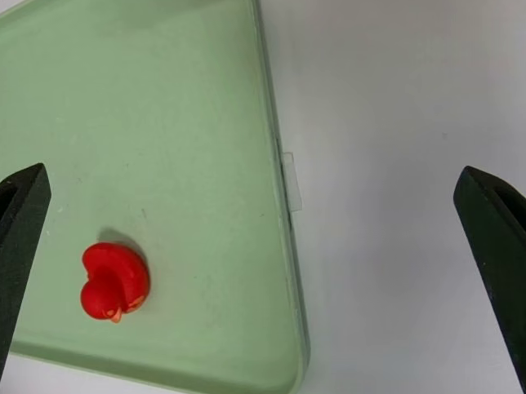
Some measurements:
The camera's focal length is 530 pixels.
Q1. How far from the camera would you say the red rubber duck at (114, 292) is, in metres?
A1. 0.329 m.

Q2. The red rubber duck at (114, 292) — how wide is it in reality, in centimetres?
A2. 3.9 cm.

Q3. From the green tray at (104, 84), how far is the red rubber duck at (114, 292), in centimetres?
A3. 13.4 cm.

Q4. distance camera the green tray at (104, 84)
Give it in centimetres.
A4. 34.3 cm.

